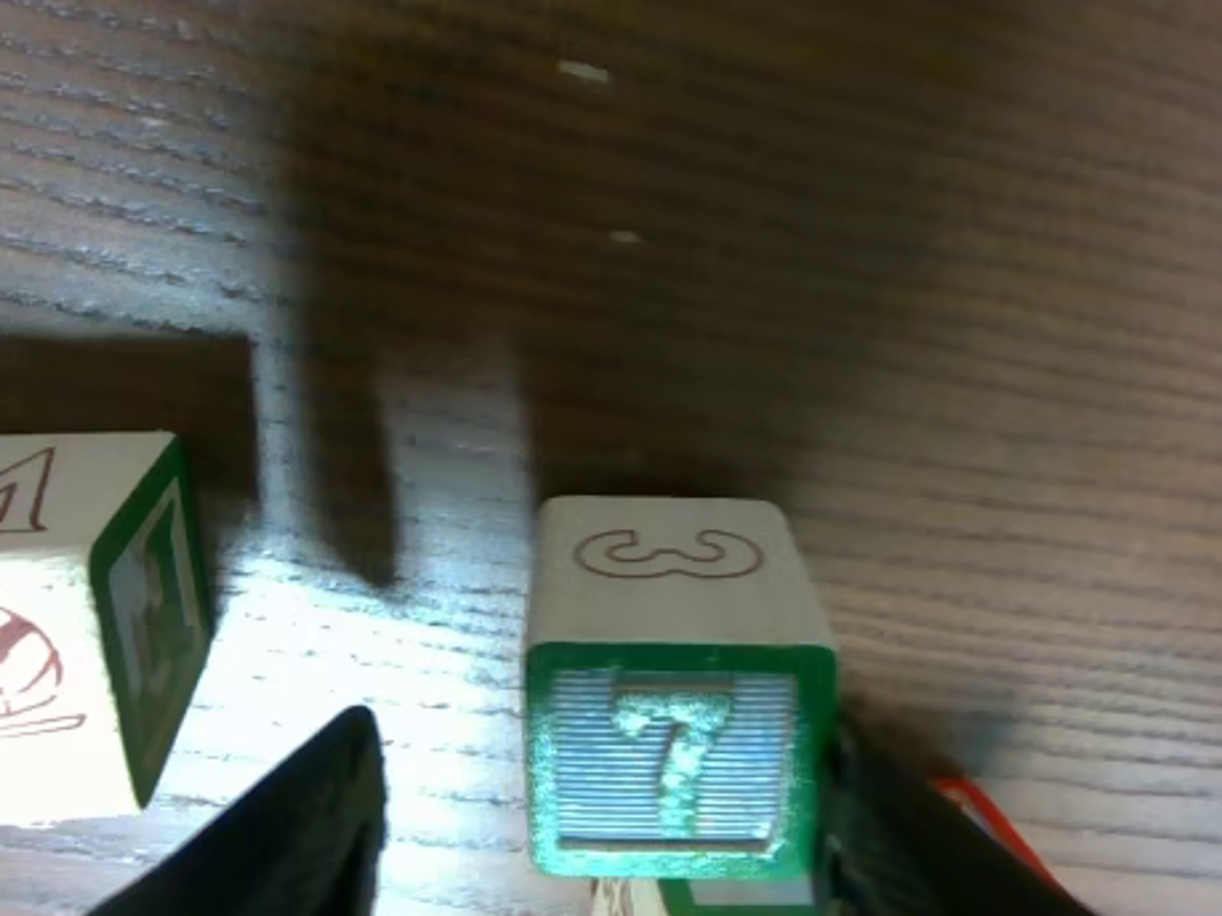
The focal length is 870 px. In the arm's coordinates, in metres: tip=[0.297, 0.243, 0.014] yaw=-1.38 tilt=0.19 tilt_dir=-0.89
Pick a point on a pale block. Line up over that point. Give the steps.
Pale block: at (754, 906)
Where the gripper would land: (576, 778)
Offset right in the image: about 0.023 m
Offset up in the image: about -0.023 m
Image right, in the arm's axes = (cos(yaw), sin(yaw)) = (cos(-1.38), sin(-1.38)) = (0.190, -0.982)
Image up, in the arm's axes = (-sin(yaw), cos(yaw)) = (0.982, 0.190)
Move = offset right * image right + offset up * image up = 0.023 * (0.190, -0.982) + (-0.023) * (0.982, 0.190) = (-0.018, -0.027) m
New position = tip + move = (0.297, 0.243) + (-0.018, -0.027) = (0.279, 0.216) m
Distance to move = sqrt((-0.018)^2 + (-0.027)^2) = 0.032 m
Lined up before the move (within 0.02 m)? 0.032 >= 0.02, so no
